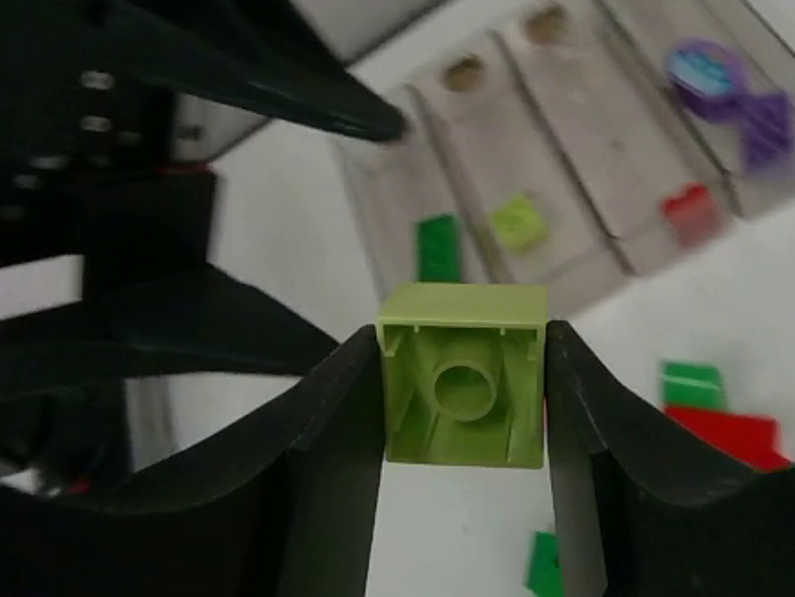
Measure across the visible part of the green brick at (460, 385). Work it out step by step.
True size ≈ 3.4 cm
Endpoints: (458, 463), (463, 285)
Size in the image = √((463 - 458)² + (463 - 285)²) = 178 px
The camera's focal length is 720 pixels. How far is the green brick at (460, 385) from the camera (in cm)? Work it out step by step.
Depth = focal length × true size / size in the image = 720 × 3.4 / 178 = 13.8 cm
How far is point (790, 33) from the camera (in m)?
0.528
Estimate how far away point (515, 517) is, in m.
0.449
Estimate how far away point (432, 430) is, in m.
0.136
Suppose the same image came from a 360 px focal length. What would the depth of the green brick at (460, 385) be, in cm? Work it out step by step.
Depth = focal length × true size / size in the image = 360 × 3.4 / 178 = 6.9 cm
